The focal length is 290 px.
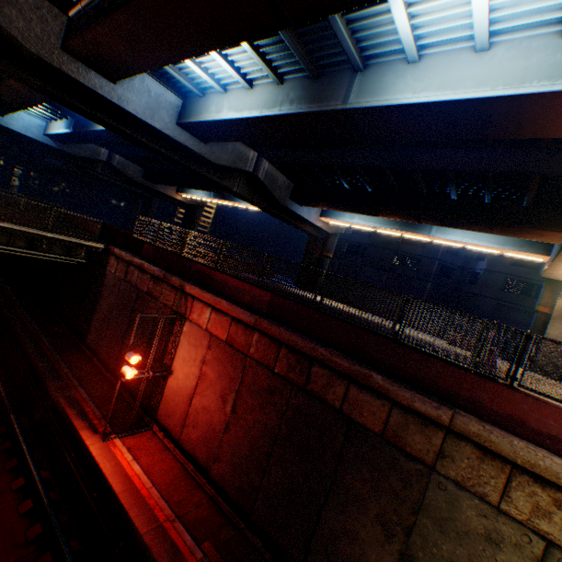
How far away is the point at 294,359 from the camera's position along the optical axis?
360 inches

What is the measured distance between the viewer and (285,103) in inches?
457

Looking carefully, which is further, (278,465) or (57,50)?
(57,50)

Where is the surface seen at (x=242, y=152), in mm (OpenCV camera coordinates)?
(-2686, -8810, 20021)

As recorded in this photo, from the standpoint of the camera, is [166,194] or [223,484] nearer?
[223,484]

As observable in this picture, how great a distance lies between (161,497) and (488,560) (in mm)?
8764

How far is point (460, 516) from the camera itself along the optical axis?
20.8 feet

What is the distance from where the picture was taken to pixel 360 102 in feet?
31.8

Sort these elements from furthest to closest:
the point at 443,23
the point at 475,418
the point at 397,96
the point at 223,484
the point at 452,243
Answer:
the point at 452,243, the point at 223,484, the point at 397,96, the point at 443,23, the point at 475,418

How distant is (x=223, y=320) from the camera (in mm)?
11157

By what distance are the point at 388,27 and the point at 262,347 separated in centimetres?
1014

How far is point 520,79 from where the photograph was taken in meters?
7.23

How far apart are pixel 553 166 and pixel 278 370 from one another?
47.4 feet

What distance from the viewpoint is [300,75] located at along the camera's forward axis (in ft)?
37.1

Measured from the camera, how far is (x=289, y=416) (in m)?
9.04

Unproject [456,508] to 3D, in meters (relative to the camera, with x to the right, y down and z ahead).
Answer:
(3.75, 4.87, 6.40)

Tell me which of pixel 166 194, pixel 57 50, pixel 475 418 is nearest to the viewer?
pixel 475 418

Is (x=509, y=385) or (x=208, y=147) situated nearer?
(x=509, y=385)

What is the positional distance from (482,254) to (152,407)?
38.9 metres

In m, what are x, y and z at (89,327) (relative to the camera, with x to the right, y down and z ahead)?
(-11.58, 2.82, 17.62)

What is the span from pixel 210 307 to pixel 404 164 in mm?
13107

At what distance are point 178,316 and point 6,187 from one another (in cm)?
9910

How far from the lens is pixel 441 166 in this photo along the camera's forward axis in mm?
15242
